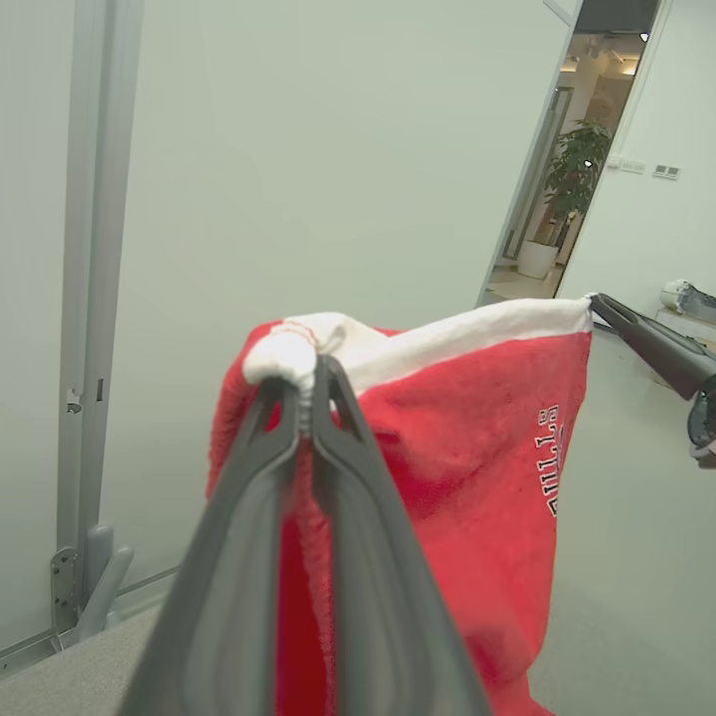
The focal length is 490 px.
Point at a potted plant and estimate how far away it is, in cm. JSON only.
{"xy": [567, 186], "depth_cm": 402.0}
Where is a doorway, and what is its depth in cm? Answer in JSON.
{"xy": [602, 90], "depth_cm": 376.4}
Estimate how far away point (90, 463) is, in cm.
70.6
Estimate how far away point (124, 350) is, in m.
0.674
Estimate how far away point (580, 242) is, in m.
3.493
